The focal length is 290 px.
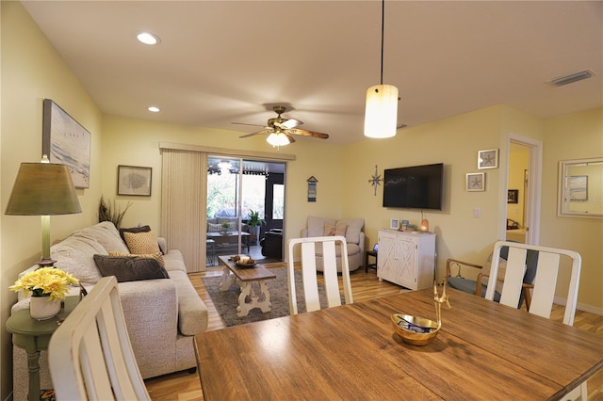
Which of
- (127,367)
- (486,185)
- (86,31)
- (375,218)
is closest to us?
(127,367)

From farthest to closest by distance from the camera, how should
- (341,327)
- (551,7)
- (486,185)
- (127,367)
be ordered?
(486,185)
(551,7)
(341,327)
(127,367)

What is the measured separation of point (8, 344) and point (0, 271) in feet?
1.54

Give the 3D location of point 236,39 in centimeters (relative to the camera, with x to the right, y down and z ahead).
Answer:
(-49, -123, 223)

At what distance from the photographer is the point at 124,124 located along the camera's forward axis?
4531 mm

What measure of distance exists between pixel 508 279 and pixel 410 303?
695mm

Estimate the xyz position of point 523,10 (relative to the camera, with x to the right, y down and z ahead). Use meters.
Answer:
(1.37, -1.18, 1.81)

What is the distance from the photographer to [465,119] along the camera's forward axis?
154 inches

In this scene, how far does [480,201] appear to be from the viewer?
3711 mm

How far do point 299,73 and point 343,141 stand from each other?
3332mm

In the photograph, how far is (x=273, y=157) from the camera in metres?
5.60

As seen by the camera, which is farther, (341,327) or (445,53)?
(445,53)

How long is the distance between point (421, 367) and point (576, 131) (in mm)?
4328

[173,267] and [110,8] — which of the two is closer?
[110,8]

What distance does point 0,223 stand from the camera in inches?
67.1

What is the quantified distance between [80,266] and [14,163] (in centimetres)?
78

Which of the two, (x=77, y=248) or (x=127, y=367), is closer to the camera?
(x=127, y=367)

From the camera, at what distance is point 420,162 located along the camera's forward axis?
4609mm

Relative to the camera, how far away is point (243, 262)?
139 inches

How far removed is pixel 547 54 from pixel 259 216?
487cm

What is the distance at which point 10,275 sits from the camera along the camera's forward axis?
71.4 inches

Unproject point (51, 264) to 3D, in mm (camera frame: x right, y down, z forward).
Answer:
(-1461, 377, 1706)

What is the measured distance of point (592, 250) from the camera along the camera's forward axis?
11.6ft
